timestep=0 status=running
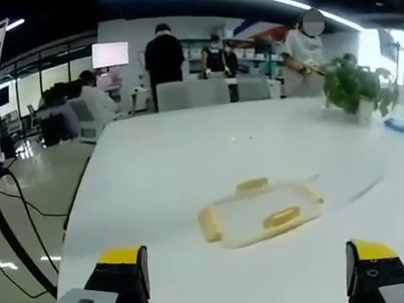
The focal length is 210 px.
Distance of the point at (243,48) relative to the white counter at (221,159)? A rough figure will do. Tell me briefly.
Looks like 549 centimeters.
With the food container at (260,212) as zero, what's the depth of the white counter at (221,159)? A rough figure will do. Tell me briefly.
About 20 centimeters further away.
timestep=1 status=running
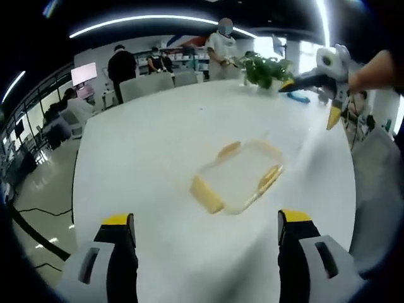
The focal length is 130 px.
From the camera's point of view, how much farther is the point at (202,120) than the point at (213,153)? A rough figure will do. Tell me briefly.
About 13 centimeters further away.
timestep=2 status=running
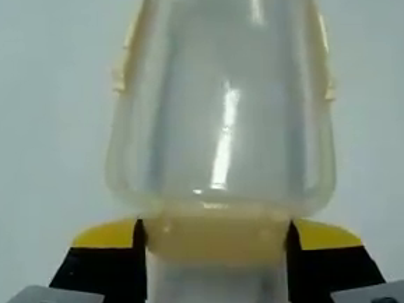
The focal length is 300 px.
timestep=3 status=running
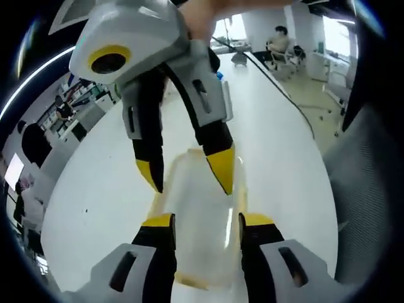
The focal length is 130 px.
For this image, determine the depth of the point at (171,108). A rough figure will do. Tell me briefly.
The camera is 49 centimeters from the point at (171,108).
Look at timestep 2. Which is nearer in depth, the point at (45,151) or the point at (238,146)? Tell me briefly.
Should be the point at (238,146).
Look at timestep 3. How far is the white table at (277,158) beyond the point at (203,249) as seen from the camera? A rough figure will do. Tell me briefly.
Close to 8 centimeters.
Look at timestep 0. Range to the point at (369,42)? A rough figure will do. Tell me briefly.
350 centimeters, roughly.
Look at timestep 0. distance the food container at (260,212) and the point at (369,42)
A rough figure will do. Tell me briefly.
About 604 centimeters.
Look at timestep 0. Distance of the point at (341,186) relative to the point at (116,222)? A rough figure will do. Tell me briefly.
The distance is about 43 centimeters.
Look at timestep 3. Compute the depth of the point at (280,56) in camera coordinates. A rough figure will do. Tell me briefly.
195 centimeters or so.
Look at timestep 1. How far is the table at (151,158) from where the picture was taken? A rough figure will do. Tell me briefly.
It's about 28 centimeters away.
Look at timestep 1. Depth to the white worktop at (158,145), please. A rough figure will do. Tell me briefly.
It's 32 centimeters away.
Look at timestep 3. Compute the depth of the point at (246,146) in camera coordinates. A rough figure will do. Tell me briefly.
Maybe 28 centimeters.
